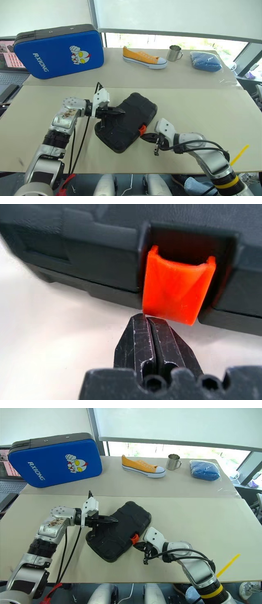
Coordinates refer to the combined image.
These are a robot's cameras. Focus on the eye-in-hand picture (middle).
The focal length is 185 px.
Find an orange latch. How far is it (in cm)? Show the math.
Location: (177, 290)
Edges: (144, 279), (207, 292)
Span in the image = √((207 - 144)² + (292 - 279)²) = 64 px
True span ≈ 2.8 cm
Depth = focal length × true span / span in the image = 185 × 2.8 / 64 = 8.1 cm
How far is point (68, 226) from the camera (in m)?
0.086
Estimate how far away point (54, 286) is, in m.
0.149
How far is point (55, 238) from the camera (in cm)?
9.1
